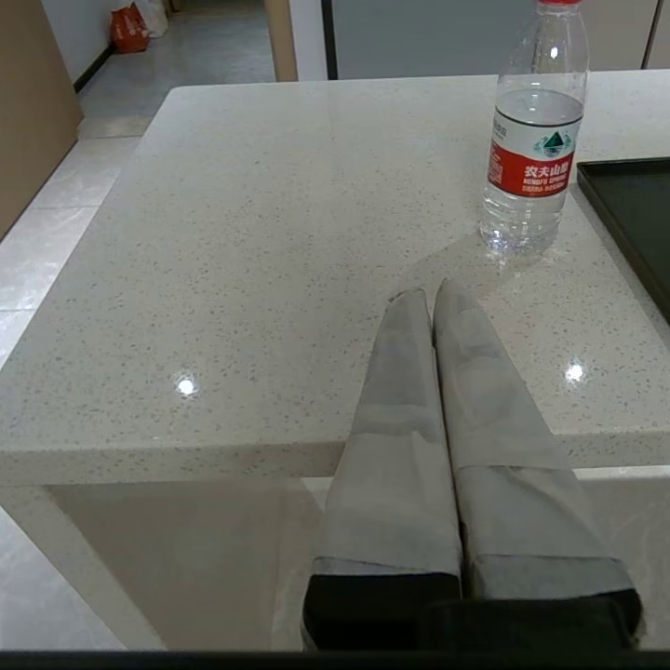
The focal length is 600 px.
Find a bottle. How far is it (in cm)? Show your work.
Location: (545, 73)
Endpoints: (495, 120), (577, 130)
Span in pixels = sqrt((577 - 495)**2 + (130 - 120)**2) = 83 px
True span ~ 5.8 cm
Distance = focal length * true span / span in pixels = 600 * 5.8 / 83 = 41.9 cm
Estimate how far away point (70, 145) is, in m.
2.955
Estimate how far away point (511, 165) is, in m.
0.441
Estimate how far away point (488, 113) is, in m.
0.706
